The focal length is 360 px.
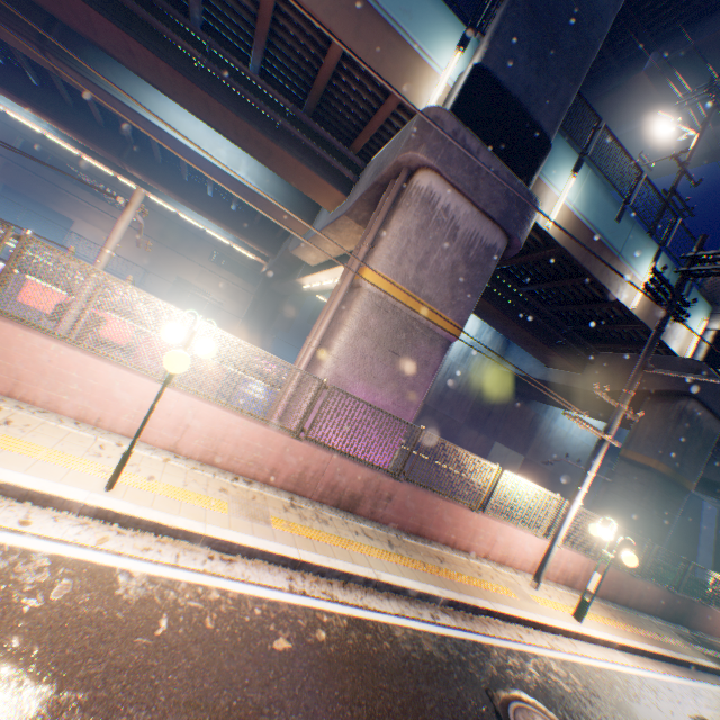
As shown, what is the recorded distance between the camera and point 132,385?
18.8 ft

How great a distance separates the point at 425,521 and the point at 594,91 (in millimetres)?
27823

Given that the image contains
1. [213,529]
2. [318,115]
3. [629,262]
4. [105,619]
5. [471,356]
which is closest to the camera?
[105,619]

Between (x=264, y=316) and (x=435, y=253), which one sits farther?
(x=264, y=316)

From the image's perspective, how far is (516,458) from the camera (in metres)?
24.3

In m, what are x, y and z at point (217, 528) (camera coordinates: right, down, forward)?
(-1.88, 2.22, 4.76)

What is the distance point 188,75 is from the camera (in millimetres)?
10195

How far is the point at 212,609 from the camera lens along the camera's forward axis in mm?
3748

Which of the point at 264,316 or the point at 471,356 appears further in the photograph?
the point at 264,316

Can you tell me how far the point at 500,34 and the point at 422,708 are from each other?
13.2m

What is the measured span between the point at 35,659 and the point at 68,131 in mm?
30626

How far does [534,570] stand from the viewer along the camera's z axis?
9.03 metres

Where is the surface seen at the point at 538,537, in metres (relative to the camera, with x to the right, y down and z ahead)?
(4.84, 4.81, 9.77)

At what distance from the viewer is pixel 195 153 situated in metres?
15.4

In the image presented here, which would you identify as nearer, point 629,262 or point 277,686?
point 277,686

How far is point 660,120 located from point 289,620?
29.9 m

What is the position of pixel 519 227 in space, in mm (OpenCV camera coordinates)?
(4346, -3609, 9828)

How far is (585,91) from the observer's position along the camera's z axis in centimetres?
2302

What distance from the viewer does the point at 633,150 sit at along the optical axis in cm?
2325

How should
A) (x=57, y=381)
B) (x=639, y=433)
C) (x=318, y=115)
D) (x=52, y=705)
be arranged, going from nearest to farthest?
1. (x=52, y=705)
2. (x=57, y=381)
3. (x=318, y=115)
4. (x=639, y=433)

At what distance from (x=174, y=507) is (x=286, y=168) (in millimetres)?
11516

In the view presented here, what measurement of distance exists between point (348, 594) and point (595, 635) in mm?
6614

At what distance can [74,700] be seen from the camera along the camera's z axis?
8.07 ft
